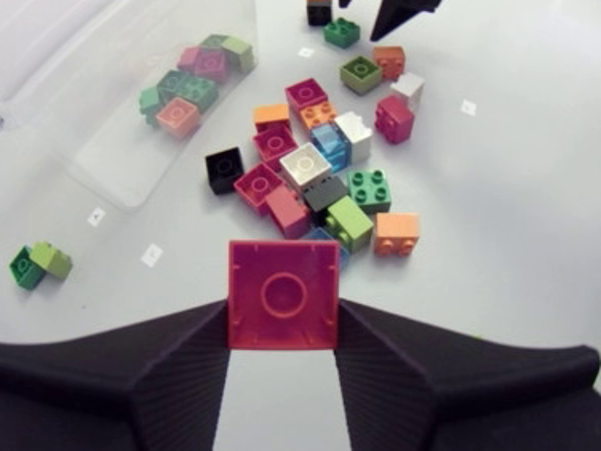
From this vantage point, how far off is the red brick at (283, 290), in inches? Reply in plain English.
The depth of the red brick at (283, 290) is 4.1 in.
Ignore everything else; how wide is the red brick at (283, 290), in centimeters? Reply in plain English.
To grasp the red brick at (283, 290), the gripper must open about 3.2 cm.
